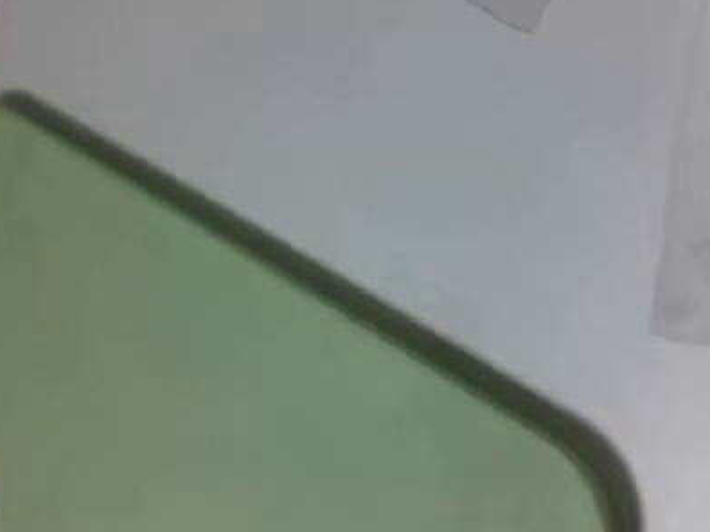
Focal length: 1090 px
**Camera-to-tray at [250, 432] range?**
~43.6 cm

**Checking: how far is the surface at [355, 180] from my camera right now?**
~39.3 cm

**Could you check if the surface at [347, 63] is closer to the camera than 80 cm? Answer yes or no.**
yes

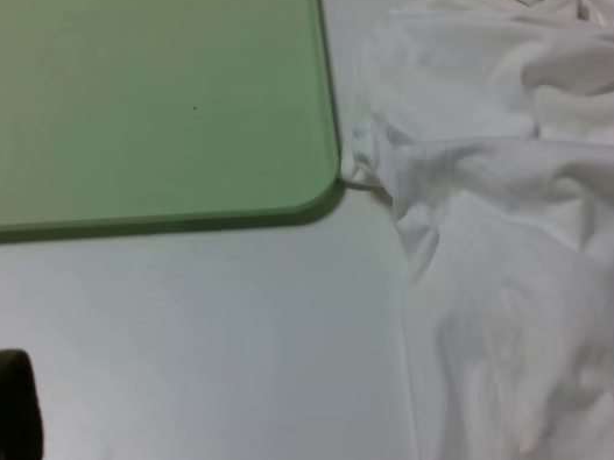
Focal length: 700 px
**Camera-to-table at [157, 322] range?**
~39.7 cm

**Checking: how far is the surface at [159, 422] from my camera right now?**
~36.3 cm

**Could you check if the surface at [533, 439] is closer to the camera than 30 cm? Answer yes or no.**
no

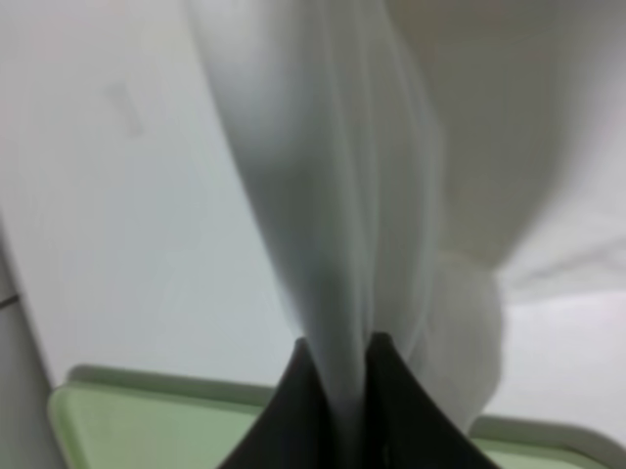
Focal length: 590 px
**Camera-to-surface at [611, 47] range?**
~20.6 cm

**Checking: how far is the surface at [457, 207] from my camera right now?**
~25.4 cm

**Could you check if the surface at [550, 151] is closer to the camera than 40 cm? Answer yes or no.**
yes

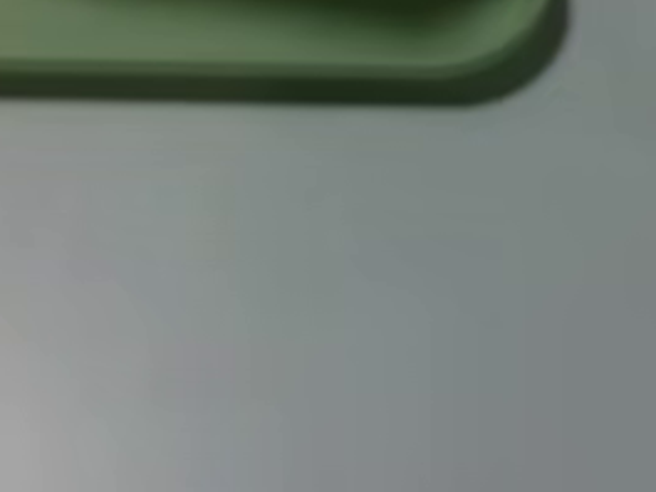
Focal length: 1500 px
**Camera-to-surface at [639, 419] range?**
~36.9 cm

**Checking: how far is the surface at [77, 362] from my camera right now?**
~39.1 cm

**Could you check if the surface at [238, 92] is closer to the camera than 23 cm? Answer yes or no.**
no

